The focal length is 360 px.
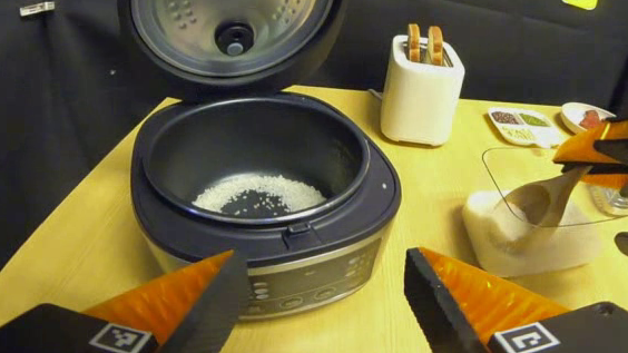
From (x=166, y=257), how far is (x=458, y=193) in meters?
0.415

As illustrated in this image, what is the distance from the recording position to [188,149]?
1.166ft

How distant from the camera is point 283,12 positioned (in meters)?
0.324

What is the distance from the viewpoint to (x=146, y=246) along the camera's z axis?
372 mm

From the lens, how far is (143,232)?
241mm

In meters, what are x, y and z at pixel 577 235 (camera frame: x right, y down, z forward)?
(0.338, 0.113, 0.372)

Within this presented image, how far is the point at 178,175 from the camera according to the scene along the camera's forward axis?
13.67 inches

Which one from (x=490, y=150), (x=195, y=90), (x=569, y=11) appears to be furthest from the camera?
(x=569, y=11)

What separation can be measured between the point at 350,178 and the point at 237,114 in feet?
0.476

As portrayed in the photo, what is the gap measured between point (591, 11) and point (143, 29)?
1.077 meters

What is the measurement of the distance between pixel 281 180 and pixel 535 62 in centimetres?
78.9

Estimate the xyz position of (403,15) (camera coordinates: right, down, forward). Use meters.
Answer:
(0.207, -0.410, 0.712)

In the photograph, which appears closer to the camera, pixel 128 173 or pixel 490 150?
pixel 128 173

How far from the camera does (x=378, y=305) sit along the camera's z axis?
13.49 inches

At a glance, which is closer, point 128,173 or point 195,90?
point 195,90

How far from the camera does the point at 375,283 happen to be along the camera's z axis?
1.211 ft

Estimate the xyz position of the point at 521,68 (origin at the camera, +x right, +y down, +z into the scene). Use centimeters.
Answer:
(55.5, -29.6, 78.7)

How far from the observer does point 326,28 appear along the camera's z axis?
34.7 centimetres

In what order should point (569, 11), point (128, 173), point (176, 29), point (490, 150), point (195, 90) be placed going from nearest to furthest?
1. point (176, 29)
2. point (195, 90)
3. point (128, 173)
4. point (490, 150)
5. point (569, 11)

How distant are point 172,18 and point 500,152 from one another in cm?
58.7

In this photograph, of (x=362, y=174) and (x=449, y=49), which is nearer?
(x=362, y=174)

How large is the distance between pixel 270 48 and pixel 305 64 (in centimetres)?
4.6

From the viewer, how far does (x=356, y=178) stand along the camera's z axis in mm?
283
